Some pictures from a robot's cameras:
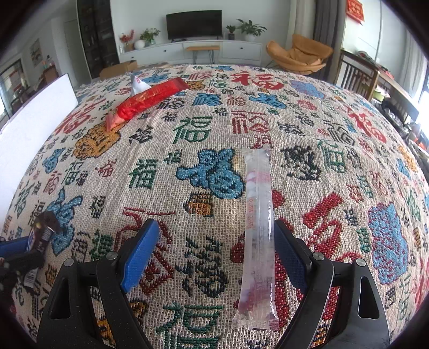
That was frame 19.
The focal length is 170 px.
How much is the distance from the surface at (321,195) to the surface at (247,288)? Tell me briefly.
~108 mm

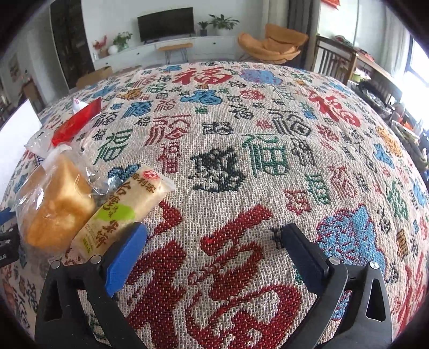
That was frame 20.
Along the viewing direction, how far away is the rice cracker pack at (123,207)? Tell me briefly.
I'd say 106 mm.

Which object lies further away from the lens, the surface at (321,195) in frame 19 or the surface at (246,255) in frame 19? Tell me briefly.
The surface at (321,195) in frame 19 is farther.

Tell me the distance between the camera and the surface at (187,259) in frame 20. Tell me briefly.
I'd estimate 101 mm.

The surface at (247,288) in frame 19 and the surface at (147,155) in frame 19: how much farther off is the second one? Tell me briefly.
Depth difference is 84 mm.

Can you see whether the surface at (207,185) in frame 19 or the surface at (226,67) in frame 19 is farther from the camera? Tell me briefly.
The surface at (226,67) in frame 19 is deeper.

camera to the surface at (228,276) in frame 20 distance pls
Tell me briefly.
About 94 mm from the camera.

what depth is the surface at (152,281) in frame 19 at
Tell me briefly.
91 mm.

